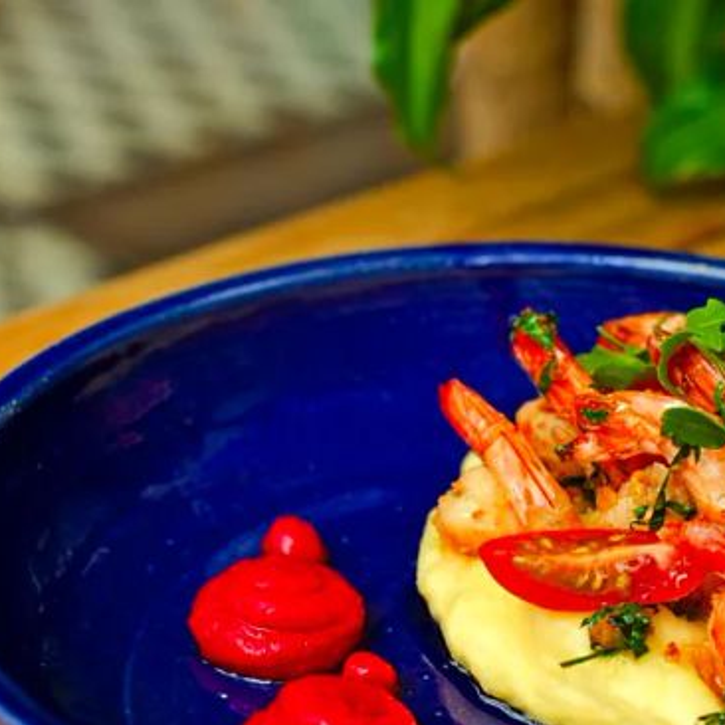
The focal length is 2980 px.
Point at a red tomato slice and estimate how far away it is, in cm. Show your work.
Pixel: (591, 567)
Edges: (484, 563), (704, 573)
Span in the image = √((704 - 484)² + (573 - 563)²) = 220 px
Real span ≈ 3.8 cm
Depth = focal length × real span / span in the image = 2980 × 3.8 / 220 = 51.5 cm
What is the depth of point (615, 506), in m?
0.535
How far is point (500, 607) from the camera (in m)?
0.530
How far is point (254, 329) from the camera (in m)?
0.596
